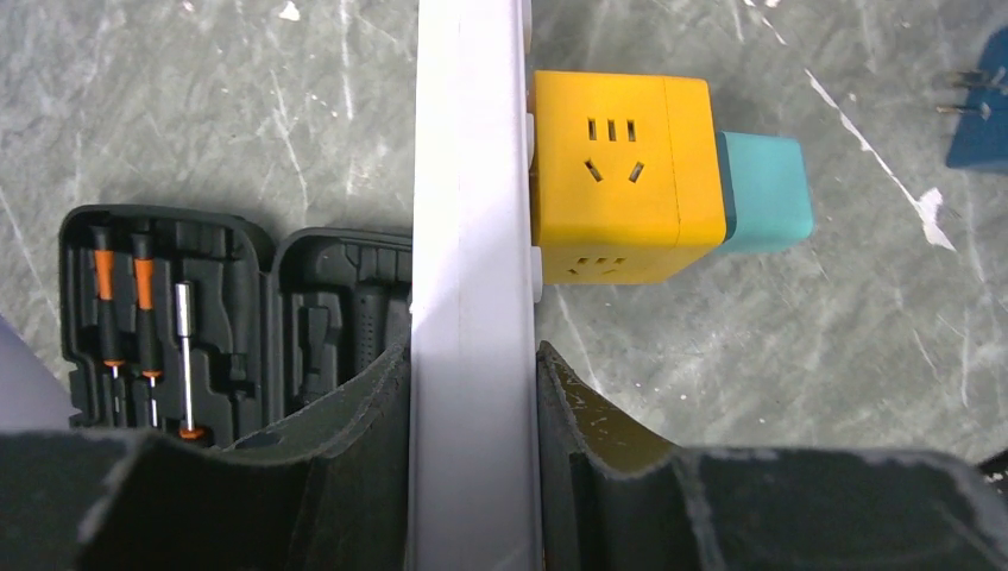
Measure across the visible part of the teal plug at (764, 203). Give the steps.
Real size: about 4.3 cm
Edge pixels: (763, 252), (767, 136)
Size in pixels = sqrt((767 - 763)^2 + (252 - 136)^2) = 116 px
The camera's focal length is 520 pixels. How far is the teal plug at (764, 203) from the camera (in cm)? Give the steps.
Distance from the camera = focal length * real size / size in pixels = 520 * 4.3 / 116 = 19.3 cm
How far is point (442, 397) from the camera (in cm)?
11.7
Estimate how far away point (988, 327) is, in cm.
25.5
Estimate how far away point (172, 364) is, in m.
0.33
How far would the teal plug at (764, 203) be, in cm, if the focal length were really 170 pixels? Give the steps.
Distance from the camera = focal length * real size / size in pixels = 170 * 4.3 / 116 = 6.3 cm
